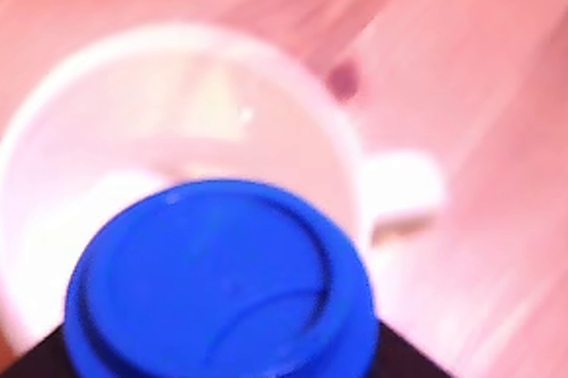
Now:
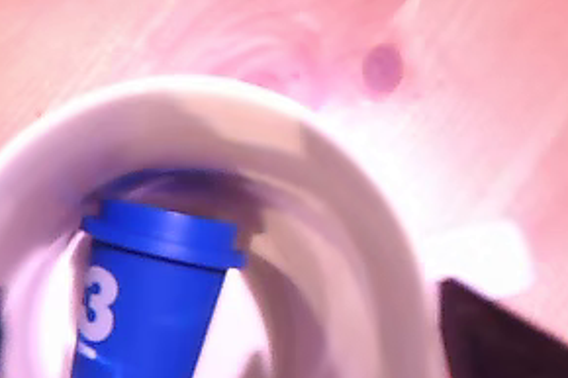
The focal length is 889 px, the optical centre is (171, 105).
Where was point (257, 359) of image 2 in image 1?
hidden
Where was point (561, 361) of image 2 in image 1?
on the gripper
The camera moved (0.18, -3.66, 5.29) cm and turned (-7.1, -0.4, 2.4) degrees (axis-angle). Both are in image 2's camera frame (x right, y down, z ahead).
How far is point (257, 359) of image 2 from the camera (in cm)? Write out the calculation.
Match in image 1: hidden, so can't triangulate
Estimated depth ≈ 20.8 cm
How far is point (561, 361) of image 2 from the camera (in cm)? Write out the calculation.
Match in image 1: it moves with the camera, so can't triangulate
Estimated depth ≈ 10.1 cm
